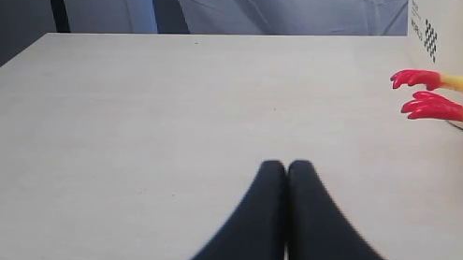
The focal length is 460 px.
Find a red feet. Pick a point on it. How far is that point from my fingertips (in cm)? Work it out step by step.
Where the fingertips would meet: pixel (289, 192), depth ~ 12.0 cm
Red feet: pixel (410, 77), depth ~ 39.2 cm
Forward = object depth - fingertip depth = 39.2 - 12.0 = 27.2 cm
Right of the fingertips ~ 10.6 cm
Down from the fingertips ~ -2.6 cm
Distance = sqrt(forward**2 + right**2 + down**2) = sqrt(27.2**2 + 10.6**2 + (-2.6)**2) = 29.3 cm
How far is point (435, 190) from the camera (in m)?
0.398
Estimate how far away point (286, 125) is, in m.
0.489
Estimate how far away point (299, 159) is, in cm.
43.4
